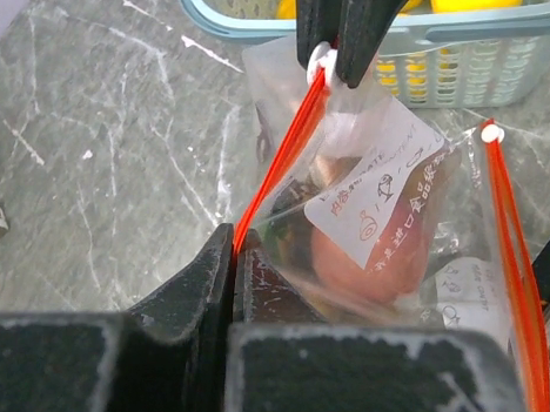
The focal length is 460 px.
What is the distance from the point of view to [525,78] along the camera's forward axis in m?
0.341

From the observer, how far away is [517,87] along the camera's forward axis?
14.06 inches

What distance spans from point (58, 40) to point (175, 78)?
20.4 centimetres

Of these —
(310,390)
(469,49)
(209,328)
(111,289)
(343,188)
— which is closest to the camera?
(310,390)

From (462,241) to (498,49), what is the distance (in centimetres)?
16.1

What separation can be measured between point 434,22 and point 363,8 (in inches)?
6.17

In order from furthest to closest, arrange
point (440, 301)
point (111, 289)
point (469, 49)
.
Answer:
point (111, 289) > point (440, 301) > point (469, 49)

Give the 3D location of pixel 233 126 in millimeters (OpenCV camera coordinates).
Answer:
(-44, -84, 480)

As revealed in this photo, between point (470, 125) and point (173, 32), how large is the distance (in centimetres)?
34.8

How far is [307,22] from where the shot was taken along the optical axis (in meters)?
0.142

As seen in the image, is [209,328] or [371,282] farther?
[371,282]

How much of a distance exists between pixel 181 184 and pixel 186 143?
1.82 inches

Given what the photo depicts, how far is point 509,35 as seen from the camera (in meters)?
0.257

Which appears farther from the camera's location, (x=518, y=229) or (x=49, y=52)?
(x=49, y=52)

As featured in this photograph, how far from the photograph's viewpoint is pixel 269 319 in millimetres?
76

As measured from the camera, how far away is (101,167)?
1.703ft

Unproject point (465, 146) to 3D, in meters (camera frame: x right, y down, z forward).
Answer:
(0.168, -0.053, 0.406)

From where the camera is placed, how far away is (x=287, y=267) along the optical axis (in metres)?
0.164

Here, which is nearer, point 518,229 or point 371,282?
point 371,282

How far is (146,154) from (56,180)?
12.2 cm

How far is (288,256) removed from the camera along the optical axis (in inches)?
6.44

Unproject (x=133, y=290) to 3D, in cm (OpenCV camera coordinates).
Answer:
(-14.5, 8.6, 47.1)

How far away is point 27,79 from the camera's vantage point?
59.0cm
